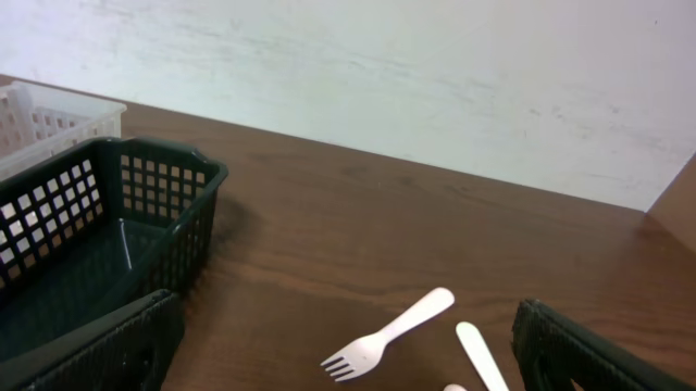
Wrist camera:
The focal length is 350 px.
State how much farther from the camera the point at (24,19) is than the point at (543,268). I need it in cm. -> Just about 14.0 cm.
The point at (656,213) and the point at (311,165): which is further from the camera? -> It would be the point at (656,213).
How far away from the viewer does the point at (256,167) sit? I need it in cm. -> Estimated at 49.8 cm.
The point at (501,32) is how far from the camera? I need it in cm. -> Roughly 50.9 cm from the viewpoint.
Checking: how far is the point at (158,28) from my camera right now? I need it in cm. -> Looks like 54.6 cm.
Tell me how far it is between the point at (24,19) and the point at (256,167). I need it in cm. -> ~46.3 cm
